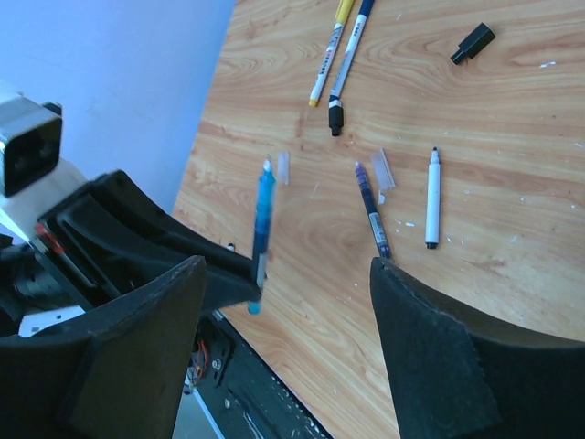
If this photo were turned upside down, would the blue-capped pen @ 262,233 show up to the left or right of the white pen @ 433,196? Right
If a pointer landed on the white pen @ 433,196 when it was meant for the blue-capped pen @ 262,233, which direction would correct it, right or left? Left
